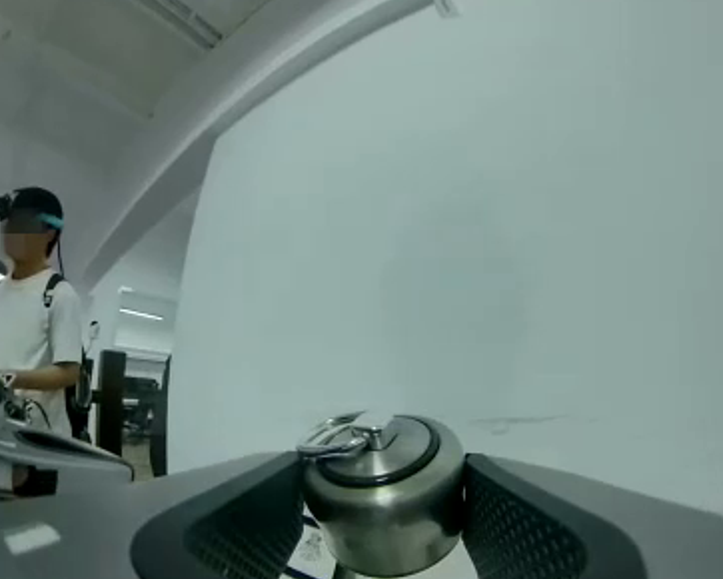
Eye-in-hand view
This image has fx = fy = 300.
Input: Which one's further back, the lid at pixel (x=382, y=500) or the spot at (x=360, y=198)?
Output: spot at (x=360, y=198)
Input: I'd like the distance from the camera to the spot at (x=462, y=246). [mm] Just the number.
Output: 449
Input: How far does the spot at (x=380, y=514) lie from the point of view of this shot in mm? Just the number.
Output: 71
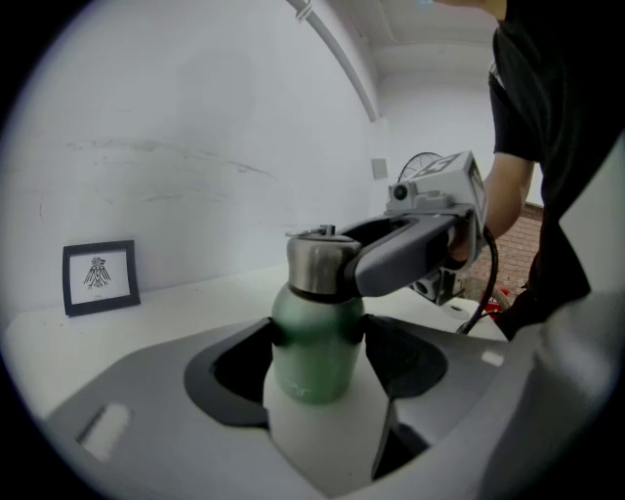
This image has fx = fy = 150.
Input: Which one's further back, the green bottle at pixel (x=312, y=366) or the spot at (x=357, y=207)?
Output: spot at (x=357, y=207)
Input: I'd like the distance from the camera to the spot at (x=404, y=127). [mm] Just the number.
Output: 1129
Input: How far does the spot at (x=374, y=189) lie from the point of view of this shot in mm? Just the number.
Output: 1393
